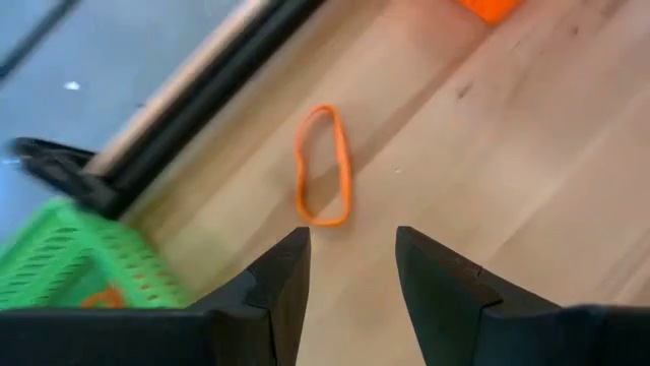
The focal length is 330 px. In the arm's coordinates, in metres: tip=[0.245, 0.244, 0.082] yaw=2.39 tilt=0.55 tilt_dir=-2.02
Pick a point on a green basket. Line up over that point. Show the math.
Green basket: pixel (56, 266)
Where the gripper would land: (371, 242)
Offset right in the image ≈ -0.183 m
Offset up in the image ≈ -0.014 m
Image right, in the arm's axes = (cos(yaw), sin(yaw)) = (cos(2.39), sin(2.39)) = (-0.731, 0.683)
Image up, in the arm's axes = (-sin(yaw), cos(yaw)) = (-0.683, -0.731)
Move = offset right × image right + offset up × image up = -0.183 × (-0.731, 0.683) + (-0.014) × (-0.683, -0.731) = (0.143, -0.115) m
New position = tip + move = (0.245, 0.244) + (0.143, -0.115) = (0.388, 0.129) m
Distance to move = √(0.143² + (-0.115)²) = 0.184 m
Lined up before moving (within 0.02 m)? 0.184 ≥ 0.02, so no
